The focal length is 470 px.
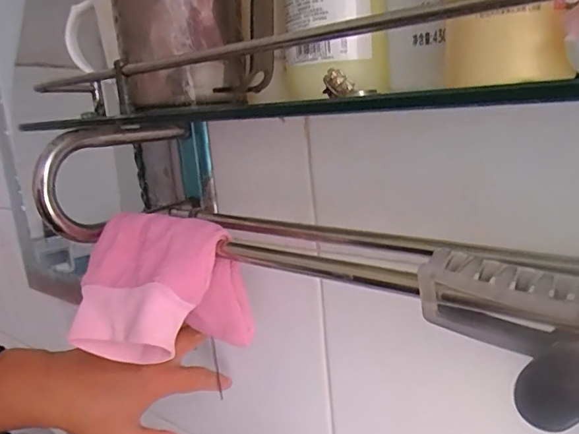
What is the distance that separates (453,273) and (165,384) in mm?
284

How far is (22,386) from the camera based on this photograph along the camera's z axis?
0.343 metres

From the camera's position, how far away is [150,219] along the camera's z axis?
12.66 inches

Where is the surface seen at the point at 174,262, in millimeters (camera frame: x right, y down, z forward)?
(-70, 27, 283)

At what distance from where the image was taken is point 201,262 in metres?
0.279

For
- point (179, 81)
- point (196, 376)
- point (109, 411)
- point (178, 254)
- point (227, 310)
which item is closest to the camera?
point (179, 81)

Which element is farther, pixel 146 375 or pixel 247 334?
pixel 146 375

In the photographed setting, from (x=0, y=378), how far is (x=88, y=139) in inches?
7.26

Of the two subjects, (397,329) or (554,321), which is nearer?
(554,321)

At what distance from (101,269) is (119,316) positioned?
0.137ft

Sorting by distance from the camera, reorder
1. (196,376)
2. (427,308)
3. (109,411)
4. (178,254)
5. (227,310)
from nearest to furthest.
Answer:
(427,308) < (178,254) < (227,310) < (109,411) < (196,376)

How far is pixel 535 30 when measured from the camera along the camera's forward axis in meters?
0.169

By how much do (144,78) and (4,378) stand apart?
0.247 m

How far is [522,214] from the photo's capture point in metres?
0.269

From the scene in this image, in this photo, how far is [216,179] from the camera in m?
0.415

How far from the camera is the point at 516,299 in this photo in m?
0.178

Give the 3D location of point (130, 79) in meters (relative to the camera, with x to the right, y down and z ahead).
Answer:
(-0.088, -0.076, 0.258)

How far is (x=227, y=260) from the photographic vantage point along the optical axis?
29.8cm

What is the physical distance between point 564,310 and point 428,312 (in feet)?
0.176

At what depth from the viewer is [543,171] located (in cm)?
25.1

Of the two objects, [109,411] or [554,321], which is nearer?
[554,321]

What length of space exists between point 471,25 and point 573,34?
3.5 cm

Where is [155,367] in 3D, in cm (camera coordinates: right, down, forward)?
(-11.0, 12.4, 38.4)
